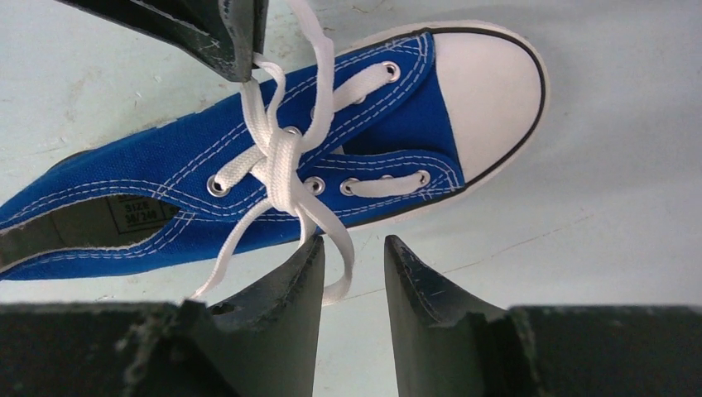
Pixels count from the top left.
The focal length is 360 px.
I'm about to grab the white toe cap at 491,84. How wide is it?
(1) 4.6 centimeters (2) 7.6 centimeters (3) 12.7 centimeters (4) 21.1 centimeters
(1)

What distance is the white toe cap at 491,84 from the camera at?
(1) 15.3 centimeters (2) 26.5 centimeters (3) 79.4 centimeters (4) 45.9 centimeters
(1)

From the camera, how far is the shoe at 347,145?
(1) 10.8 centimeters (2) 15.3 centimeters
(2)

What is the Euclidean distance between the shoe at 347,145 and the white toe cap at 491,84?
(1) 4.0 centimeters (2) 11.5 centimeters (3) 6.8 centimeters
(3)

